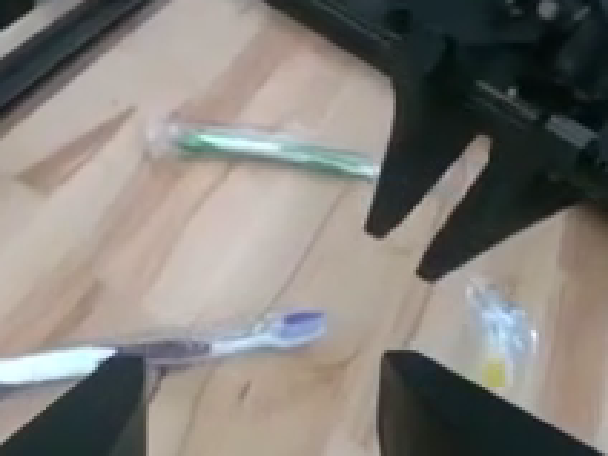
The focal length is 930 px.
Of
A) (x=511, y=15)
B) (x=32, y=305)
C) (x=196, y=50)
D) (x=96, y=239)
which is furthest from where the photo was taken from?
(x=196, y=50)

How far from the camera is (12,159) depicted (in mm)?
466

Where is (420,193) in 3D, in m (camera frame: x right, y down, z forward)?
(0.050, -0.015, 0.419)

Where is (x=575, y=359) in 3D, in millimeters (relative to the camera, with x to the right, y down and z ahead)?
(153, 76, 557)

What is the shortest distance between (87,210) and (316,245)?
0.133 m

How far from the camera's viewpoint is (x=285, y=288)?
0.492 metres

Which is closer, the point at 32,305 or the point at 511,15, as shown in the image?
the point at 511,15

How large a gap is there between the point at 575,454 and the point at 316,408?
0.369 m

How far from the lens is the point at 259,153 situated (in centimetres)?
55.5

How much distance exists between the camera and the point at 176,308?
448 mm

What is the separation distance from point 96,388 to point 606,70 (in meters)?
0.307

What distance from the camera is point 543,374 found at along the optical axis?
536 mm

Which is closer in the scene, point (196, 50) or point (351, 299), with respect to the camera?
point (351, 299)

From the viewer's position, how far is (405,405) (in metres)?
0.098

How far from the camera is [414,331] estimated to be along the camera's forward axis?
513 mm

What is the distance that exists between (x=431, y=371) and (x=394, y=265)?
1.455ft

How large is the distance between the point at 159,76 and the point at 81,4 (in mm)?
65

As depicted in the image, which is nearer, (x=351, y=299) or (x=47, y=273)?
(x=47, y=273)

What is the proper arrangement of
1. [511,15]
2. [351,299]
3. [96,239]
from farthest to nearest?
[351,299] > [96,239] > [511,15]

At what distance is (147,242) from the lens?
1.537ft

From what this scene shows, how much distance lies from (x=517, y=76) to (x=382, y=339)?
180 mm

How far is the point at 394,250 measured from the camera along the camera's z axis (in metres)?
0.555

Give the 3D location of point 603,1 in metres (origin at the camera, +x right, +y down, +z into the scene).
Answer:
(0.105, -0.081, 0.344)
